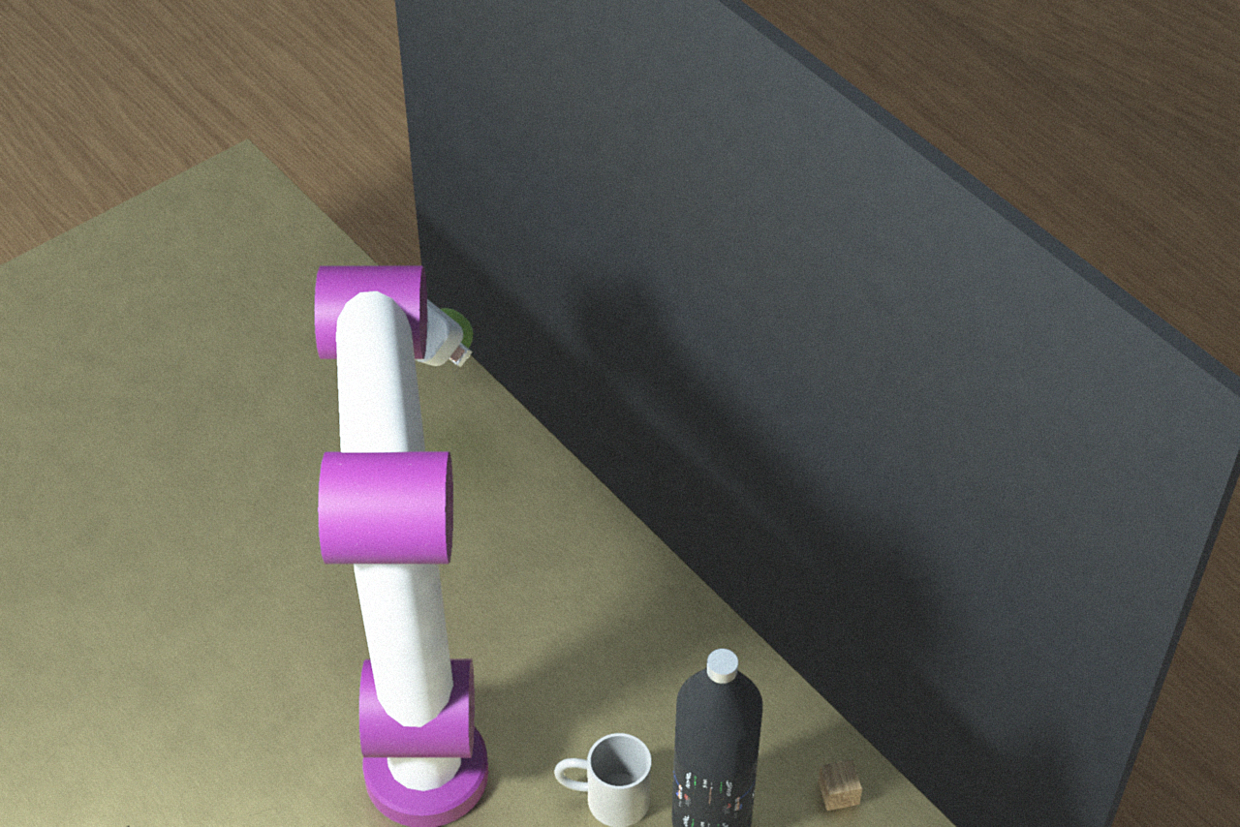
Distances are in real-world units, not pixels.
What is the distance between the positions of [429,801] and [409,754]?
0.304ft

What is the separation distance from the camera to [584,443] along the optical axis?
10.913 feet

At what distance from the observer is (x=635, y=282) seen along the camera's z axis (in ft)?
9.558

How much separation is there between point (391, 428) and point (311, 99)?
256.4 centimetres

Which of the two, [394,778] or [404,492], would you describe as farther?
[394,778]

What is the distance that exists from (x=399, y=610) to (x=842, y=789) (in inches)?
22.85

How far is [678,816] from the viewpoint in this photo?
2.291 metres

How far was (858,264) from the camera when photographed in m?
2.442

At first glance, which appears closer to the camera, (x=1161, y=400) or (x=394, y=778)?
(x=1161, y=400)

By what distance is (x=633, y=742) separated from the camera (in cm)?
231.2

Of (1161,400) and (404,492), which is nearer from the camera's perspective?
(404,492)

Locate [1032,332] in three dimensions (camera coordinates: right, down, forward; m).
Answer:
(0.433, -0.085, 2.240)

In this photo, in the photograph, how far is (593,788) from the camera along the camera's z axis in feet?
7.532

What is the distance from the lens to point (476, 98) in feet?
9.912

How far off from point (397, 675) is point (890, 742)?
1071 millimetres

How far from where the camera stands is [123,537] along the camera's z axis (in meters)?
2.581

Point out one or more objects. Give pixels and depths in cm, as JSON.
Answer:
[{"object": "block", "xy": [840, 784], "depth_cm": 232.3}, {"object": "mug", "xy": [613, 779], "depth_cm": 236.5}]

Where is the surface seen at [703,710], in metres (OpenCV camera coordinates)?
(0.084, 0.296, 2.124)
